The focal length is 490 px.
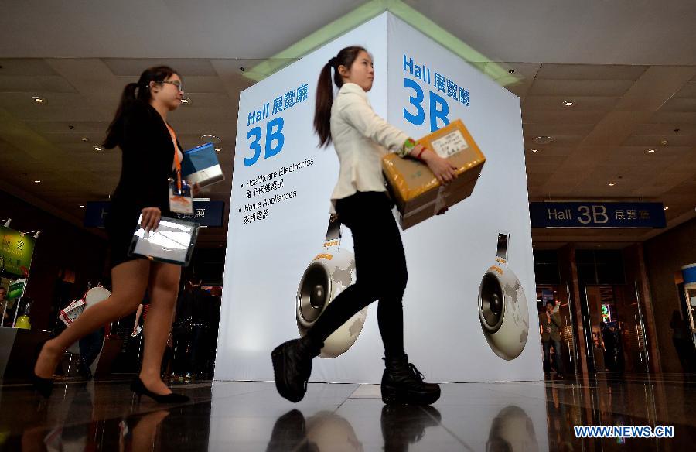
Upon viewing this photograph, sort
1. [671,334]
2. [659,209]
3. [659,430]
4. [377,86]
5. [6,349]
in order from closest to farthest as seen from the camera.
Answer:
1. [659,430]
2. [377,86]
3. [6,349]
4. [659,209]
5. [671,334]

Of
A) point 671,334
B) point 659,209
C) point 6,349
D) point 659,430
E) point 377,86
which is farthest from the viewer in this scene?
point 671,334

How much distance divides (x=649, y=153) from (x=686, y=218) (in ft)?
14.5

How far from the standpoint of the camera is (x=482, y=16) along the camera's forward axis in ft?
13.7

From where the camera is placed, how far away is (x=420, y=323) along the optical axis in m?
3.18

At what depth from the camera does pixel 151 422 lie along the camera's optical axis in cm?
113

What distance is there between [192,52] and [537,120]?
4.27m

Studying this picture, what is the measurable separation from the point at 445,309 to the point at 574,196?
24.2 feet

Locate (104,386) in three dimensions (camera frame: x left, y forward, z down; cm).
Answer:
(149, 299, 99)

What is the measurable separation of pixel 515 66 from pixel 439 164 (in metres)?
3.86

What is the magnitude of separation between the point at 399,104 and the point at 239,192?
153 centimetres

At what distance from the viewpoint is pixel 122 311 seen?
1628mm

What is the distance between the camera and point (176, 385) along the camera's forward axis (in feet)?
11.0

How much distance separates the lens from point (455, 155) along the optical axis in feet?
5.54

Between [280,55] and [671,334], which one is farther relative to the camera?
[671,334]

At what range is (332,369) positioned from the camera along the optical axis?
3.11 meters

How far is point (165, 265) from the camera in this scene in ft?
5.83

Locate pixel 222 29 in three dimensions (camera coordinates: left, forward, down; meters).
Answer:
(1.14, 4.41, -1.78)

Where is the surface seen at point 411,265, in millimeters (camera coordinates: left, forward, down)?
(-418, 3234, 264)

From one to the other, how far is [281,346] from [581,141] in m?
6.70

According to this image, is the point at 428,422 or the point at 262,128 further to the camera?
the point at 262,128

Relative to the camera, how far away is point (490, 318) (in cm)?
353

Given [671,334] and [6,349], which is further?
[671,334]
